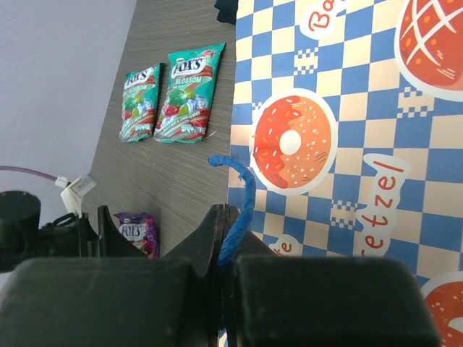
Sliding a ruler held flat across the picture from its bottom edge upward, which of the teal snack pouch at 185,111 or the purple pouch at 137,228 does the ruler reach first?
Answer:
the purple pouch
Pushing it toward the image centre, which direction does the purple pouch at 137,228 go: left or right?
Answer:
right
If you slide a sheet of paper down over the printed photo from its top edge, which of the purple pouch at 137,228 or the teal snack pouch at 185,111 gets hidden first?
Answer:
the teal snack pouch
